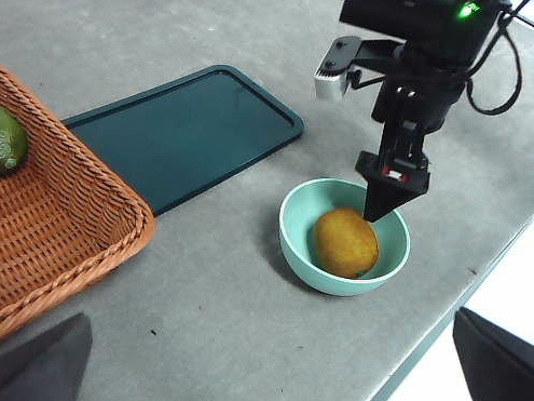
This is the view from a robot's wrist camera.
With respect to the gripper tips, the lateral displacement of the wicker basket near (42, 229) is two hundred six millimetres left.
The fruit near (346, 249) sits three hundred twenty-five millimetres from the gripper's fingertips.
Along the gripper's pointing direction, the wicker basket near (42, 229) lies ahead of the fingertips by two hundred ninety-five millimetres.
